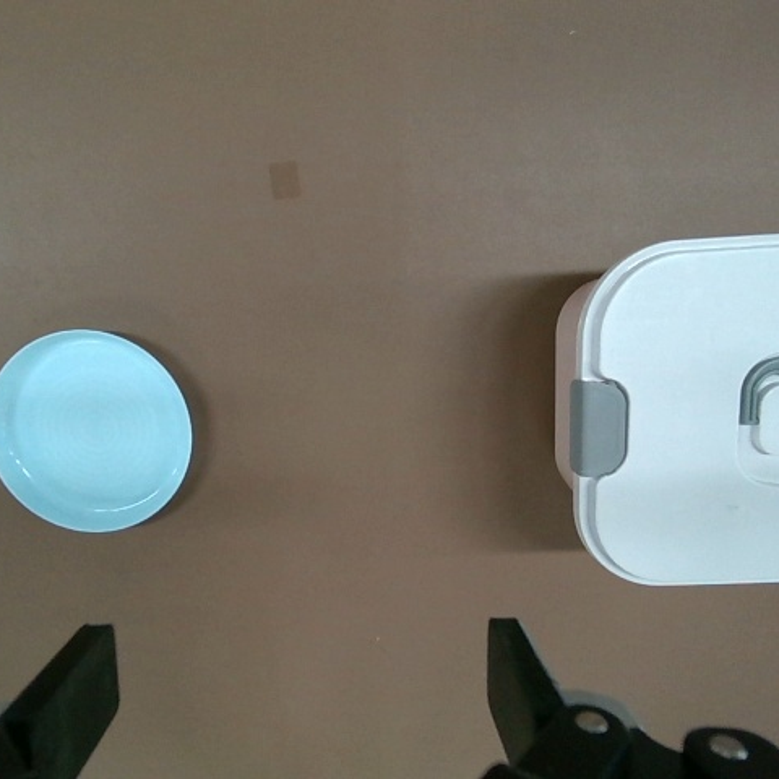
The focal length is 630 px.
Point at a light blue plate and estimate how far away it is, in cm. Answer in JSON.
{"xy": [86, 417], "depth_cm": 56.9}
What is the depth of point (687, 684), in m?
0.61
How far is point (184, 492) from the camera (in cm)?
58.4
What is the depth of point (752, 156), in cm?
52.9
